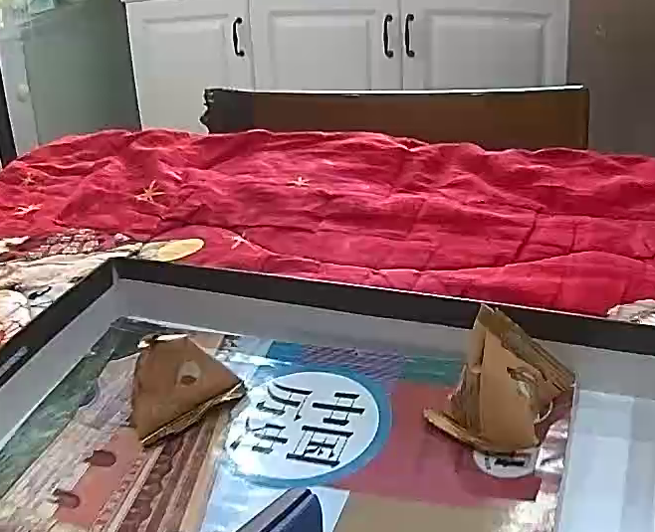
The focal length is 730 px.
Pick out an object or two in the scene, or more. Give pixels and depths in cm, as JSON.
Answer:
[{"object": "history book", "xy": [410, 521], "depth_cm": 27.7}, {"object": "red bear-print quilt", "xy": [470, 213], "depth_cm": 51.6}]

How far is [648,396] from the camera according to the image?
0.308m

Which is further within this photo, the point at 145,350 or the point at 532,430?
the point at 145,350

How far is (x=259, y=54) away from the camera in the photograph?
2034 millimetres

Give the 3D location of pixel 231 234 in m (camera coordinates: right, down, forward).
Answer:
(-0.072, -0.024, 0.547)

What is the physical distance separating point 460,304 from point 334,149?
32.0cm

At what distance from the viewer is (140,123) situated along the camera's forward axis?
2.353 meters

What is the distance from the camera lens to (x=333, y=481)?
0.993 ft

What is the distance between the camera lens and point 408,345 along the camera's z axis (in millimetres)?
369

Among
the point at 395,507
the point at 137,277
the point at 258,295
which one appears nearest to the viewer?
the point at 395,507

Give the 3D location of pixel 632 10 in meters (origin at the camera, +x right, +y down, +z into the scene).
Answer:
(0.546, -0.492, 1.248)

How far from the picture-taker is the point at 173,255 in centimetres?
52.6

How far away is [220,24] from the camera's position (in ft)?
6.717

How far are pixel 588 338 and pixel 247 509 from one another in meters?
0.174

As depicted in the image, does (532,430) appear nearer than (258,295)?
Yes

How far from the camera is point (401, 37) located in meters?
1.842

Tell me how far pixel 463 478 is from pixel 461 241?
0.227m

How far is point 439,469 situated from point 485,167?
0.346 m
